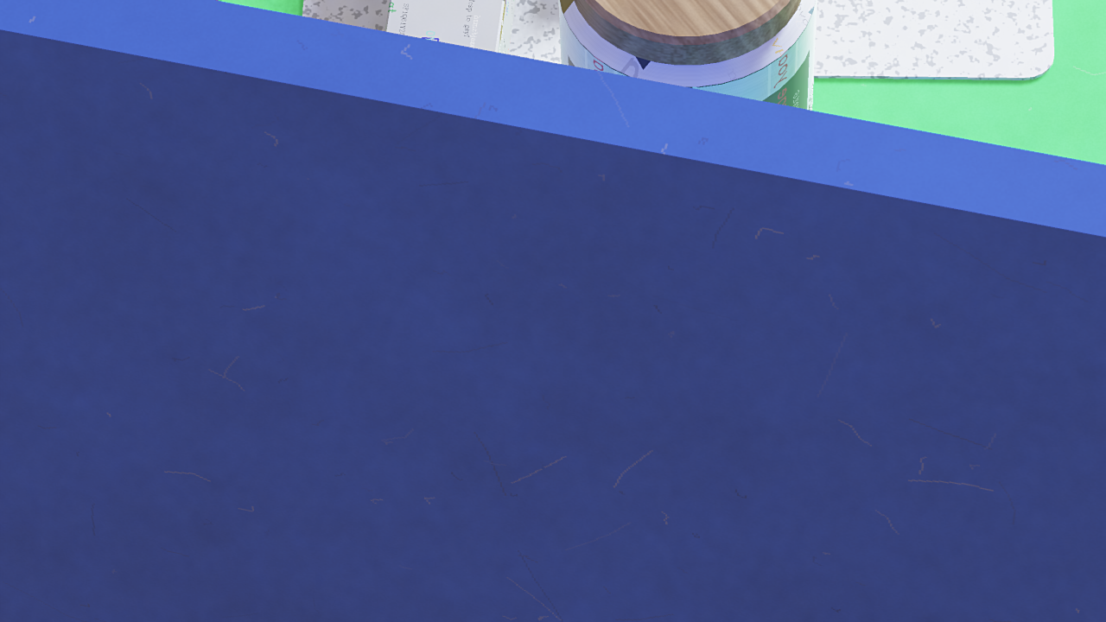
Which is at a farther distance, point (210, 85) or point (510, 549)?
point (510, 549)

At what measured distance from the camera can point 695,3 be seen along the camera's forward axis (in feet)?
4.406

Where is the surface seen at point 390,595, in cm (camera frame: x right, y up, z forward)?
(-4.6, -8.0, 115.3)

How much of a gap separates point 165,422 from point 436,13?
0.406 m

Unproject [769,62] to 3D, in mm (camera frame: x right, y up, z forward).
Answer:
(72, 82, 1353)

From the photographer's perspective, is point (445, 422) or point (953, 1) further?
point (953, 1)

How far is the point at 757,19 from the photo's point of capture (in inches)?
52.71

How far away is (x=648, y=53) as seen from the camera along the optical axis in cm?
134.3

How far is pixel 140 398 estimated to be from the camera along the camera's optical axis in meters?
1.097

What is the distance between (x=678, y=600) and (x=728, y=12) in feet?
0.943

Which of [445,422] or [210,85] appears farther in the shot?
[445,422]

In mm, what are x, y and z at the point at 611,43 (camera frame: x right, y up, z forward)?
(19, 88, 1351)

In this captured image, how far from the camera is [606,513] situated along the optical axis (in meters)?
1.086

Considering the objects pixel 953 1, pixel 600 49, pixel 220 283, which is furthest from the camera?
pixel 953 1

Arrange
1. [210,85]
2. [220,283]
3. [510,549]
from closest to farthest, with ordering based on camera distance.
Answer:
[210,85], [220,283], [510,549]

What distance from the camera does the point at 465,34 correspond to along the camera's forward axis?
147.6cm

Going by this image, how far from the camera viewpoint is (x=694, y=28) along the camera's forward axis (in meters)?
1.337

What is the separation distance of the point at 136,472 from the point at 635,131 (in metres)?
0.243

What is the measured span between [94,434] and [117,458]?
1.2 cm

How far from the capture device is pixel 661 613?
1123 mm

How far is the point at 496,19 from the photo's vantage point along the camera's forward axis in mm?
1479

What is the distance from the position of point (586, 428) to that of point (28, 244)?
0.150 meters

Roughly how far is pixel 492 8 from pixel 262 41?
1.707 feet
